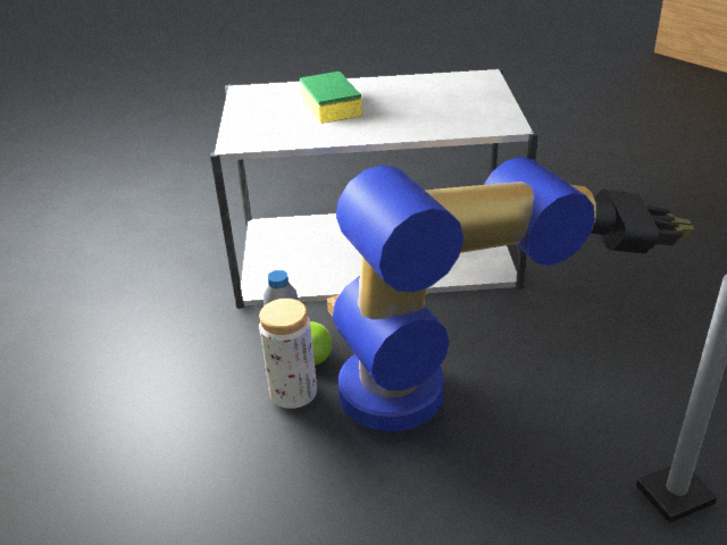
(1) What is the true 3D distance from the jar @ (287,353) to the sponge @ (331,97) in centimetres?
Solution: 39.9
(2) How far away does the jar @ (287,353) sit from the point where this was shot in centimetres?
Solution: 101.1
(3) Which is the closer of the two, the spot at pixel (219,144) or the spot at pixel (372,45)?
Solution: spot at pixel (219,144)
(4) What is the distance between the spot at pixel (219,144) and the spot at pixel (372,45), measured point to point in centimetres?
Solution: 120.4
